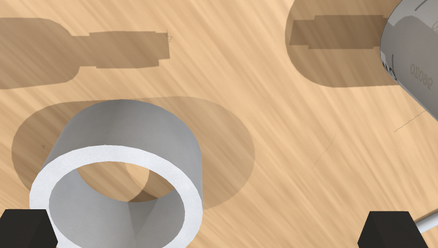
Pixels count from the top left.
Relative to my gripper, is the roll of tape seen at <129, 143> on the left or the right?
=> left
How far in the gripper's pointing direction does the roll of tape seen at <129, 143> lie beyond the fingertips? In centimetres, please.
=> roughly 8.4 centimeters
